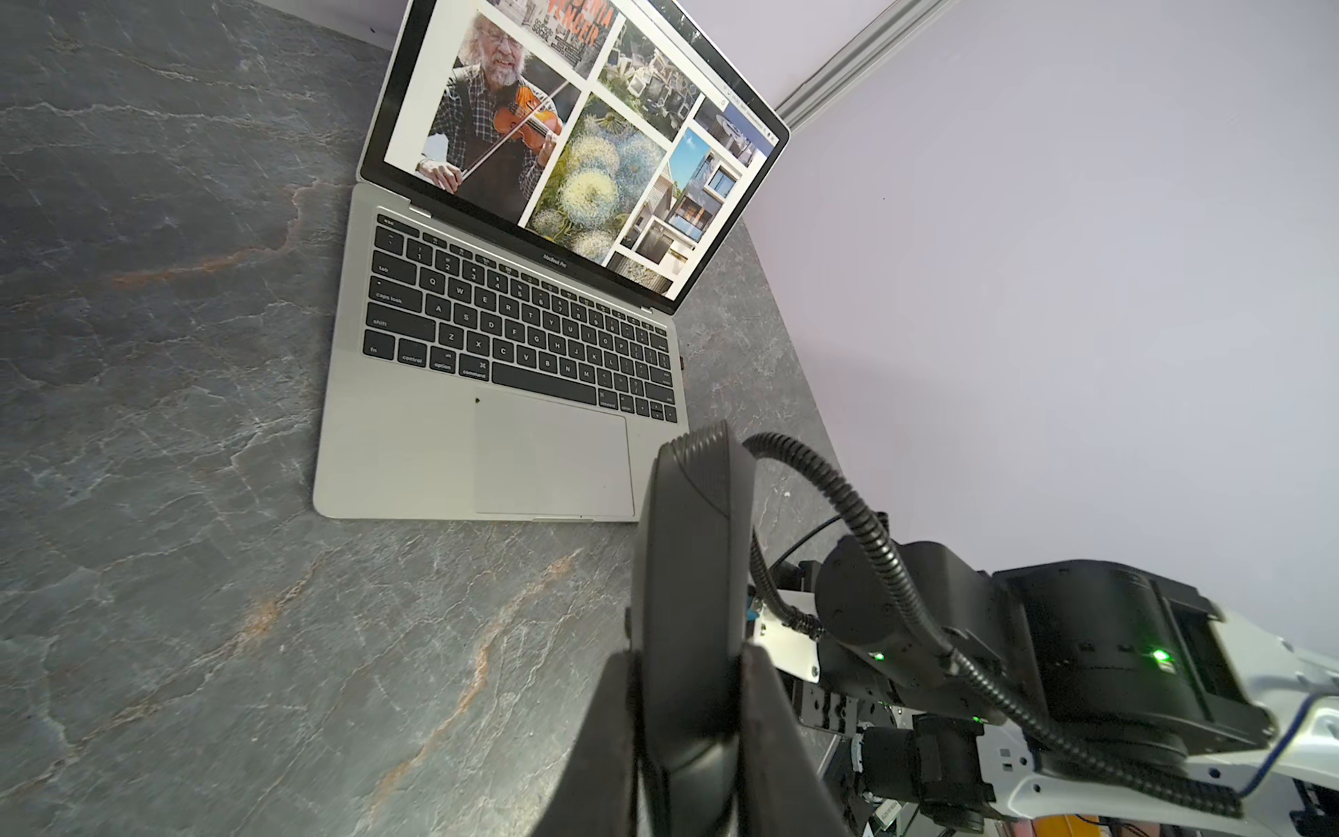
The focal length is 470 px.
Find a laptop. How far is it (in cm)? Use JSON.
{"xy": [574, 144], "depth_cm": 36.5}
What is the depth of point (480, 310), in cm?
35.6
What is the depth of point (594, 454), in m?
0.392
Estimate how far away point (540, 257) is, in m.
0.414
